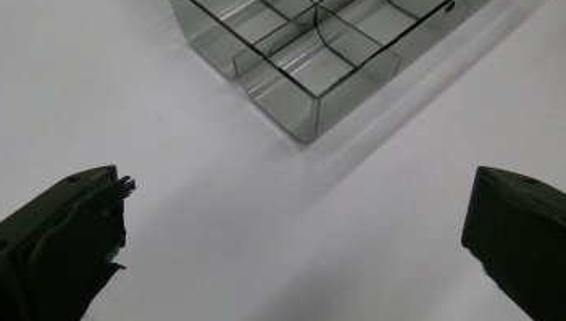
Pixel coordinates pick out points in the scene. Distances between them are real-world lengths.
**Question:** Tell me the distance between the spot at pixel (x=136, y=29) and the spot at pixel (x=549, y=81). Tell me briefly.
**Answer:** 25.7 centimetres or so.

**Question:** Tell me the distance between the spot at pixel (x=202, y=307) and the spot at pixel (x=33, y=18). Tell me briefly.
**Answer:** 24.3 centimetres or so.

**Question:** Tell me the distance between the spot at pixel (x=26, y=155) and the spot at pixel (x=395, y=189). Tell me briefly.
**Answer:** 20.2 centimetres or so.

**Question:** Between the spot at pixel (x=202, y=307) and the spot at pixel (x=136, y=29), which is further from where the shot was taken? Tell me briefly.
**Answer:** The spot at pixel (x=136, y=29) lies farther out.

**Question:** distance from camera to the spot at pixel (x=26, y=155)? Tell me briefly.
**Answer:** Roughly 19.0 centimetres from the viewpoint.

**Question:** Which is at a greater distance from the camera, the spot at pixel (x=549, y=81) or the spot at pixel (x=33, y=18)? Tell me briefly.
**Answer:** Farther: the spot at pixel (x=33, y=18)

